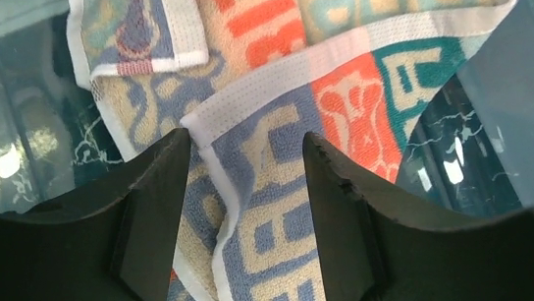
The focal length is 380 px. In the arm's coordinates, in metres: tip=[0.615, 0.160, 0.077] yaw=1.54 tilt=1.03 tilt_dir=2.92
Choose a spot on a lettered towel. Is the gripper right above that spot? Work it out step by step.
Lettered towel: at (259, 111)
Where the gripper would land: (236, 144)
Error right in the picture ~ 0.010 m
Error up in the picture ~ 0.014 m
Picture right, in the arm's axes = (cos(yaw), sin(yaw)) = (cos(1.54), sin(1.54)) = (0.031, 1.000)
Picture up, in the arm's axes = (-sin(yaw), cos(yaw)) = (-1.000, 0.031)
Move = error right * picture right + error up * picture up = 0.010 * (0.031, 1.000) + 0.014 * (-1.000, 0.031) = (-0.014, 0.010) m
New position = tip + move = (0.615, 0.160) + (-0.014, 0.010) = (0.601, 0.170) m
Length of the move = sqrt((-0.014)**2 + 0.010**2) = 0.017 m
Lined up (within 0.02 m)? 0.017 < 0.02, so yes
